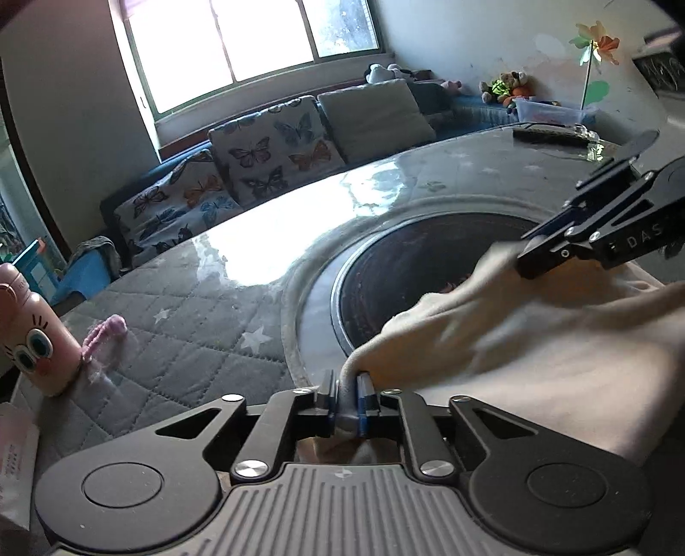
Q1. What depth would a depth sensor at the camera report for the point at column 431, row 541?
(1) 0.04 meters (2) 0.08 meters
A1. (1)

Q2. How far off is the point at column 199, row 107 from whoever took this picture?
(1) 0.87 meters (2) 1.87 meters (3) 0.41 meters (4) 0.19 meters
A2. (2)

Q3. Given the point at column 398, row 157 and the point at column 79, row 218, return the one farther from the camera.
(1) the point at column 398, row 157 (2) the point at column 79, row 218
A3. (2)

